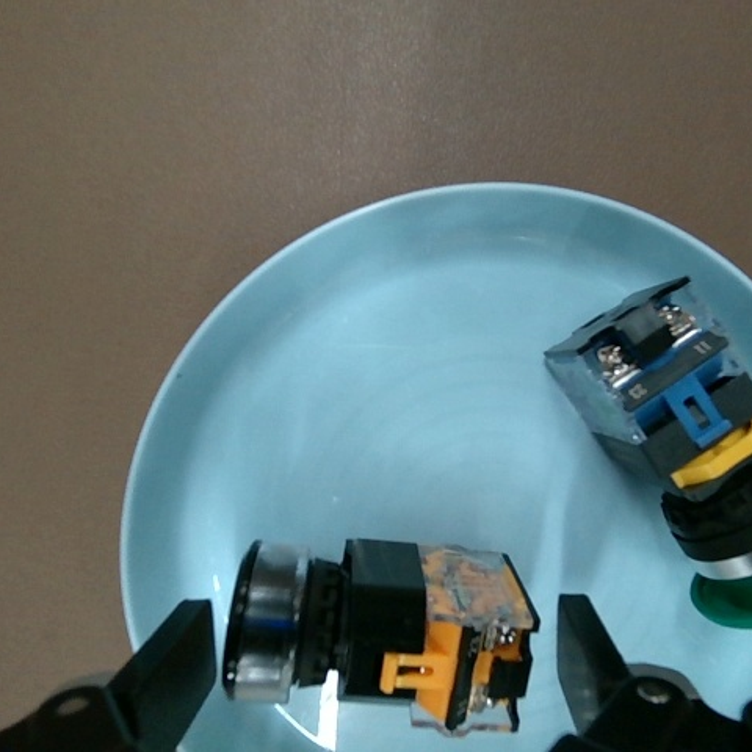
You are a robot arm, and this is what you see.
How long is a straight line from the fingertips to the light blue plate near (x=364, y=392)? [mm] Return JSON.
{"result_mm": 60}
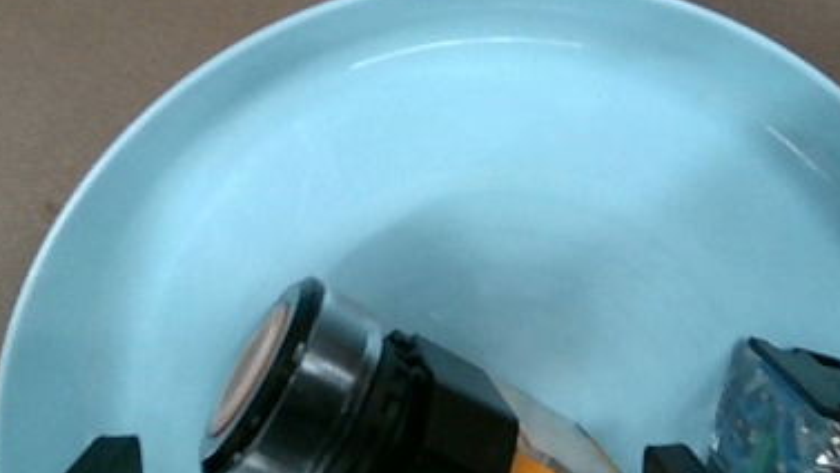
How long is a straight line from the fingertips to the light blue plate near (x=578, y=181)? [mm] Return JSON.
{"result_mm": 62}
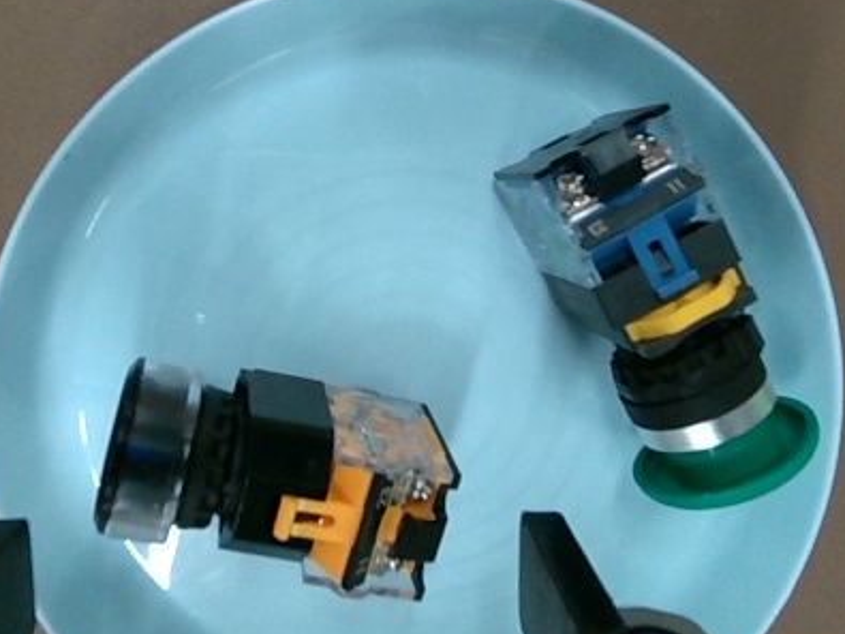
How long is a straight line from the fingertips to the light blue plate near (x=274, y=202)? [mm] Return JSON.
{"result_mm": 71}
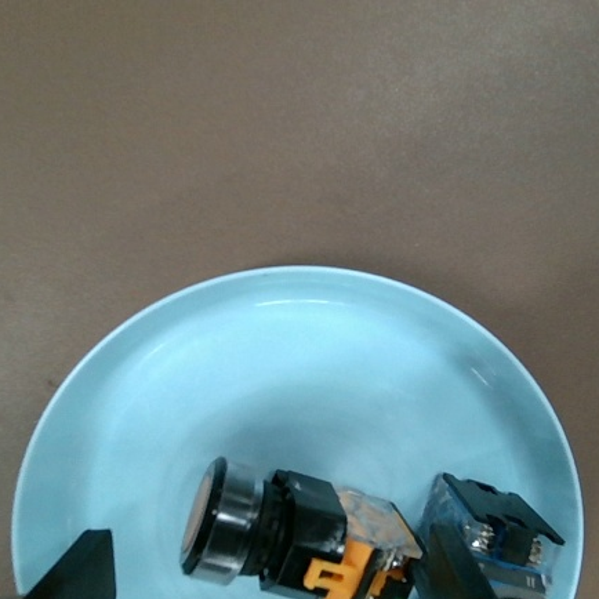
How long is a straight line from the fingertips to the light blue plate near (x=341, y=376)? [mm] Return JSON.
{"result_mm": 57}
